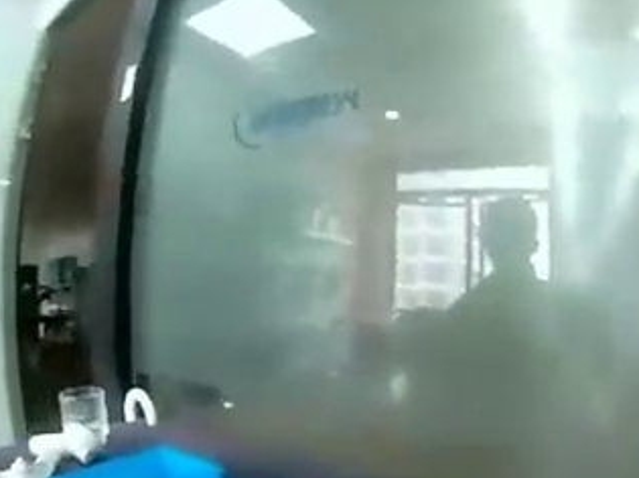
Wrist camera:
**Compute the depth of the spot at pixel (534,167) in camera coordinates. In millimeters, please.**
458

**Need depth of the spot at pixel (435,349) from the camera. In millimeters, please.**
498

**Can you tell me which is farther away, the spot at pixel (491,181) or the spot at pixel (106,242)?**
spot at pixel (106,242)

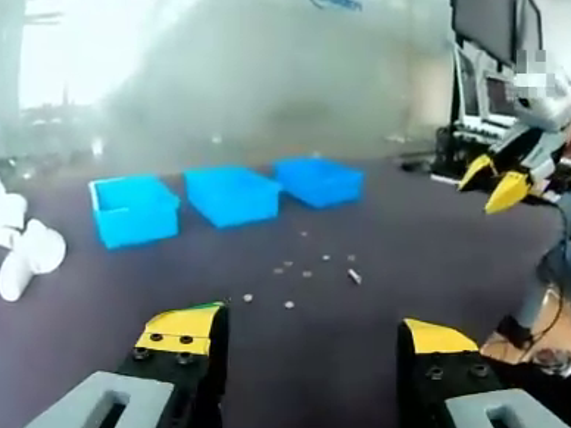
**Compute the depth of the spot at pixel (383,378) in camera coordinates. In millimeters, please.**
206

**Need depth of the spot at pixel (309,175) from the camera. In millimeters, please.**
691

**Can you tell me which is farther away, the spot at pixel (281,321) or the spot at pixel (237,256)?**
spot at pixel (237,256)

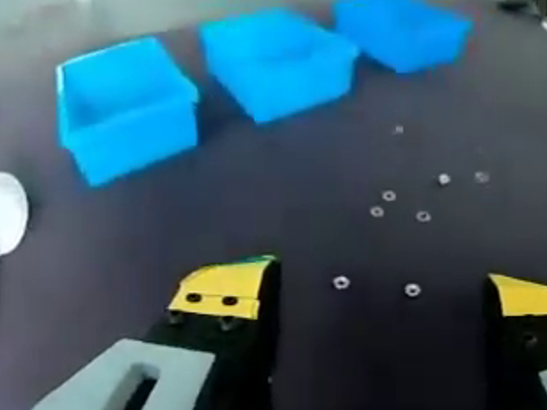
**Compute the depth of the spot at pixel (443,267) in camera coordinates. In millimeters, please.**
220

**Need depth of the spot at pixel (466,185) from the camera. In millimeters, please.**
268

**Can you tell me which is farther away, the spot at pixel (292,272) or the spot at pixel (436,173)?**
spot at pixel (436,173)

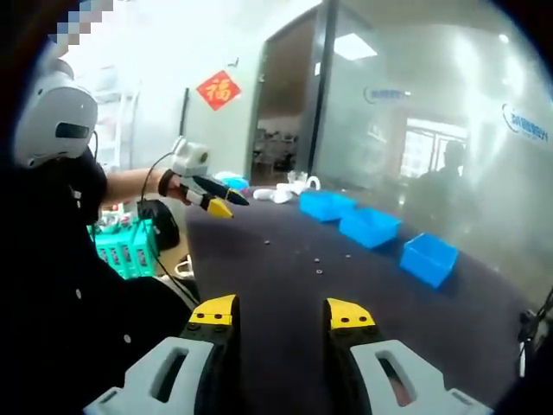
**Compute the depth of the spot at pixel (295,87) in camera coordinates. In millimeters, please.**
1153

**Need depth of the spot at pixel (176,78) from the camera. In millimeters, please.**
1148

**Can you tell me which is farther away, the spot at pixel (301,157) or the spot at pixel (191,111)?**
spot at pixel (191,111)

